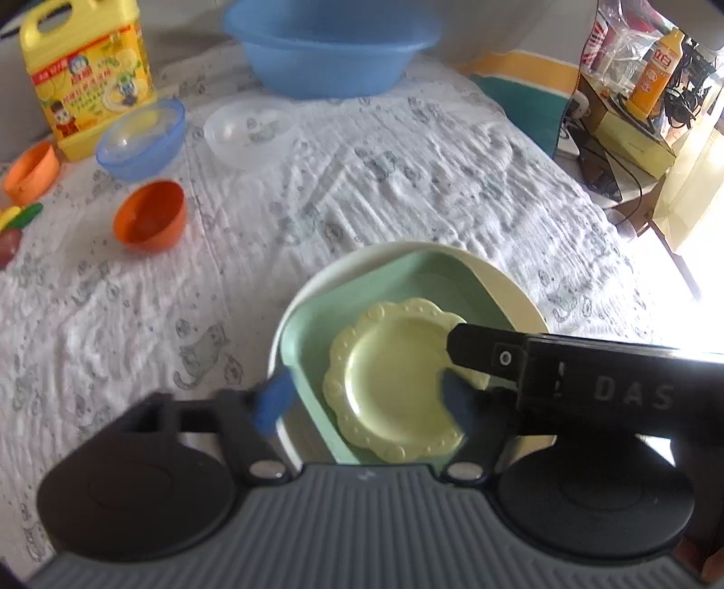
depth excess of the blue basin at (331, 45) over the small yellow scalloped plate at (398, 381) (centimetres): 6.2
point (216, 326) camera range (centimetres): 21.5
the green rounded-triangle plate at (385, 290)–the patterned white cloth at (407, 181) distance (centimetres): 12.5
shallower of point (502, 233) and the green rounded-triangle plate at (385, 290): green rounded-triangle plate at (385, 290)
